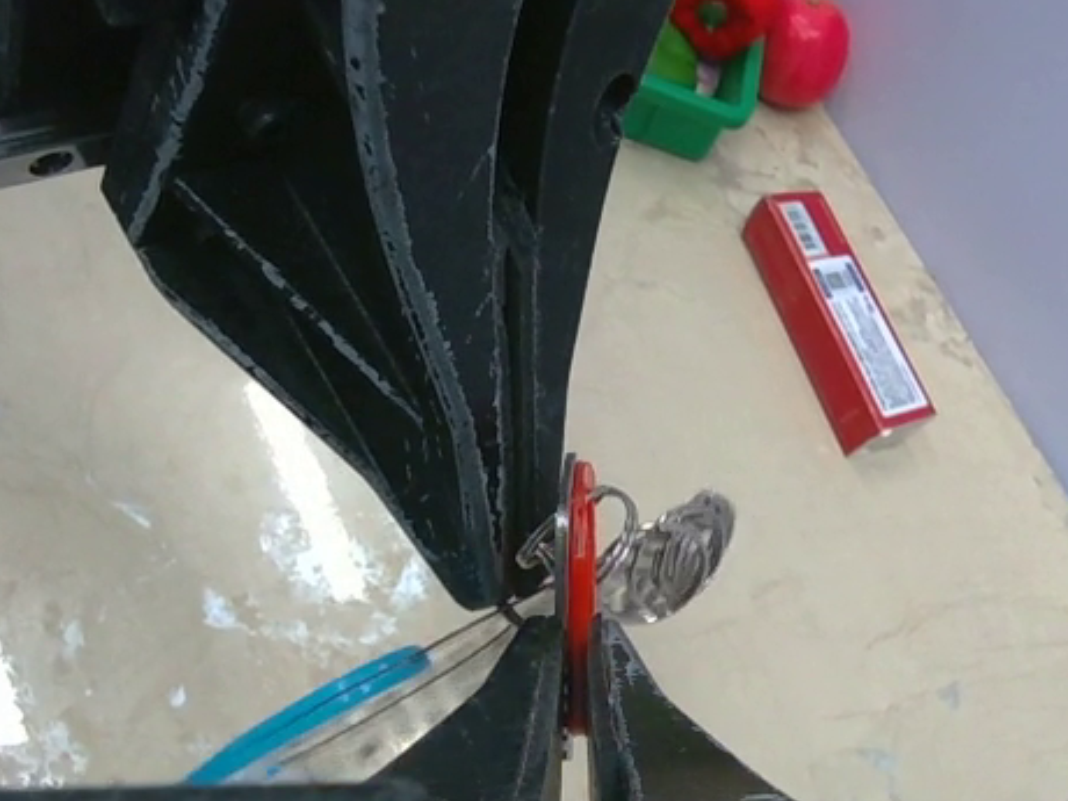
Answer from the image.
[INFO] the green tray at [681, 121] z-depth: 632 mm
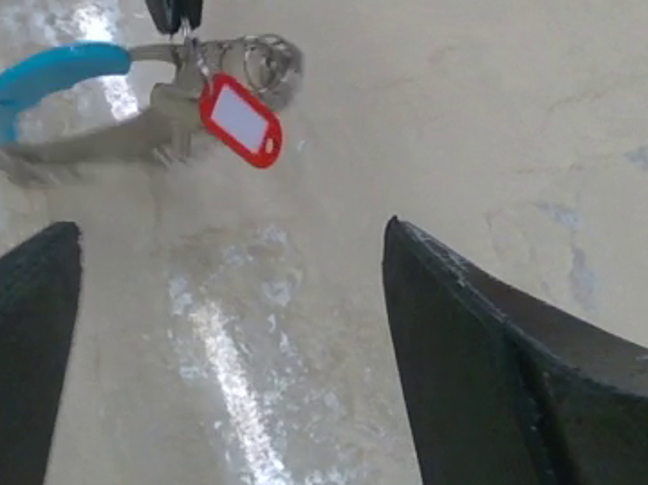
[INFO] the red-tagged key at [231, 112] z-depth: 248 mm
